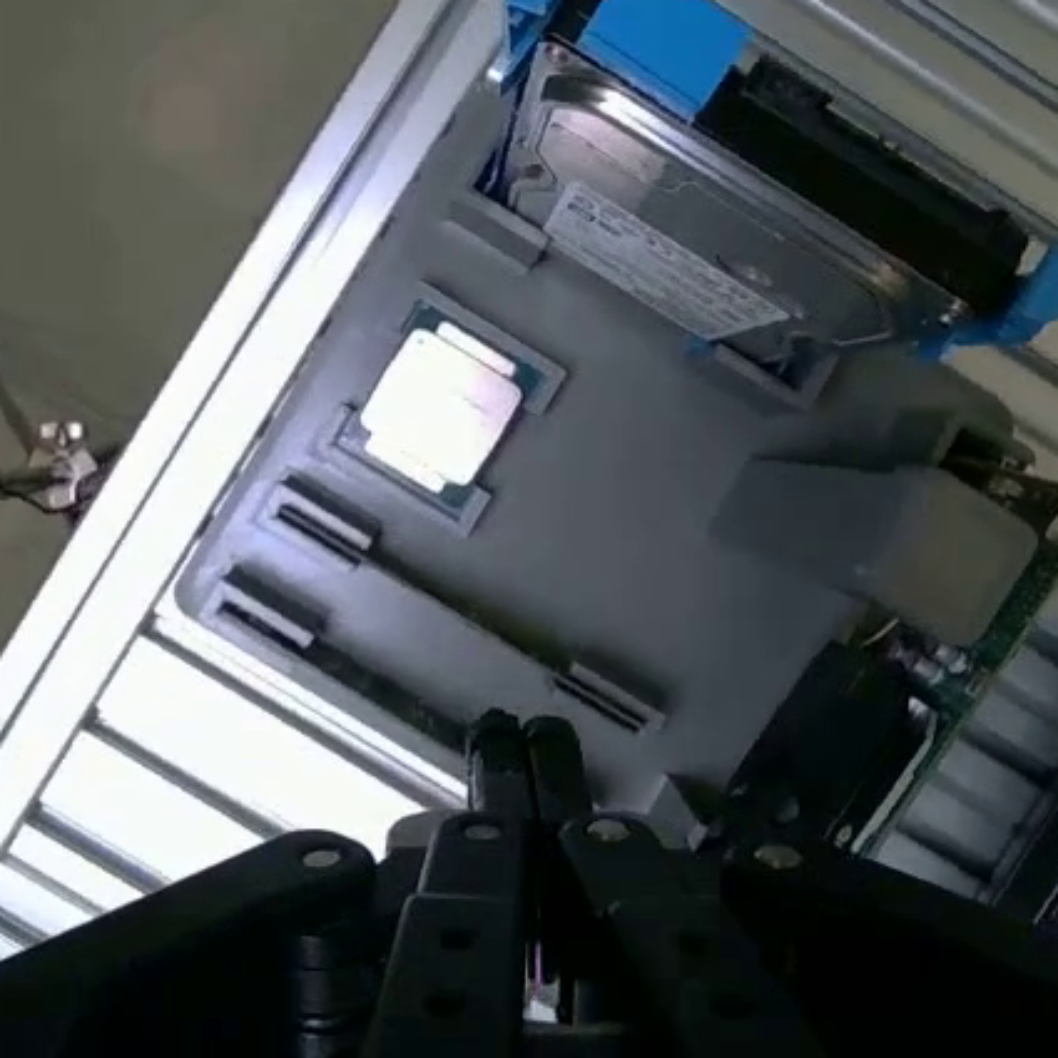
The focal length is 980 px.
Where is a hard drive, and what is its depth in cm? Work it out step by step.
Location: (725, 242)
Endpoints: (524, 94), (941, 327)
Span in pixels = sqrt((941 - 524)^2 + (327 - 94)^2) = 478 px
True span: about 9.8 cm
Depth = focal length * true span / span in pixels = 980 * 9.8 / 478 = 20.1 cm
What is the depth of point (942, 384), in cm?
33.1
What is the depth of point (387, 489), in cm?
32.2
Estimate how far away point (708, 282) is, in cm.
24.6
